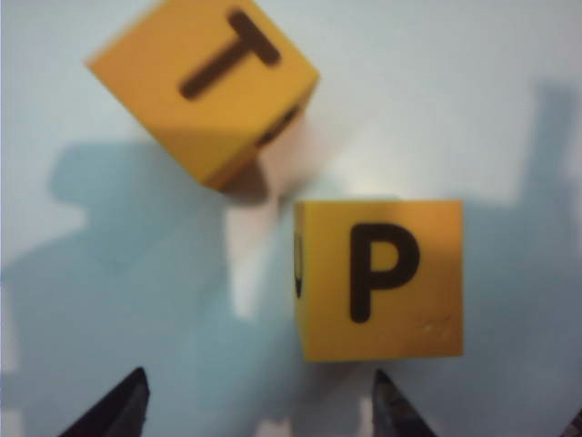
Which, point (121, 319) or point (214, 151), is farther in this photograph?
point (121, 319)

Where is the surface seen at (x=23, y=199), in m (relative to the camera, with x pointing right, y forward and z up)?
(-0.111, 0.167, 0.008)

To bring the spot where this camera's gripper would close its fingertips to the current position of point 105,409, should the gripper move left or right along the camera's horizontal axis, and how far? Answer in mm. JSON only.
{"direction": "left", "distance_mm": 28}

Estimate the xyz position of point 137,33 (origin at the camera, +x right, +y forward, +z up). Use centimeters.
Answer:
(-4.7, 12.1, 5.4)

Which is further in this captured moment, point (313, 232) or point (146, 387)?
point (313, 232)

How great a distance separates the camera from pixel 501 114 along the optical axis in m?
0.183

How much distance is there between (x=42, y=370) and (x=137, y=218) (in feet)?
0.239

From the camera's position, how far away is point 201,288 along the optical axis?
17.3 cm

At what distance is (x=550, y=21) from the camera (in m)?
0.184

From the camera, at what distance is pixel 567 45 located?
0.185 meters

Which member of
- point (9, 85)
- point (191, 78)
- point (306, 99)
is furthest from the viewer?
point (9, 85)

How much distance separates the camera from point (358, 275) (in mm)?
127

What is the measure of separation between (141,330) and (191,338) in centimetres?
2.1

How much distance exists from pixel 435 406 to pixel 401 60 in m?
0.152

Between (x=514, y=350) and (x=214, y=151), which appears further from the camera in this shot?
(x=514, y=350)

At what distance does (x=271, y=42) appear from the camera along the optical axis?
0.125 metres

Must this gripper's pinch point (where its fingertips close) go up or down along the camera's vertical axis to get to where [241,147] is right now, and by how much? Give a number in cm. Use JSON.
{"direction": "up", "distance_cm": 6.0}

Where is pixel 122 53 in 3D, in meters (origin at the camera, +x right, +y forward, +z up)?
(-0.051, 0.121, 0.048)

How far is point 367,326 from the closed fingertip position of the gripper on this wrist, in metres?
0.045

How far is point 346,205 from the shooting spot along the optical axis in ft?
0.416

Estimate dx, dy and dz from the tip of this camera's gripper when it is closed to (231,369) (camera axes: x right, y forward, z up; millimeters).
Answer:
(-19, 80, -25)

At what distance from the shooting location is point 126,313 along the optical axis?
17.1cm

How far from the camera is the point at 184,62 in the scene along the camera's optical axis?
12.2cm

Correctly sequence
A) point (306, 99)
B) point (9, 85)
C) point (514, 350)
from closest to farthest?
point (306, 99) → point (9, 85) → point (514, 350)

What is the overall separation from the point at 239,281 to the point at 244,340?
0.99 inches

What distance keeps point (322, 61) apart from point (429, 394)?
152 mm

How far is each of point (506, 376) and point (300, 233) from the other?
0.120m
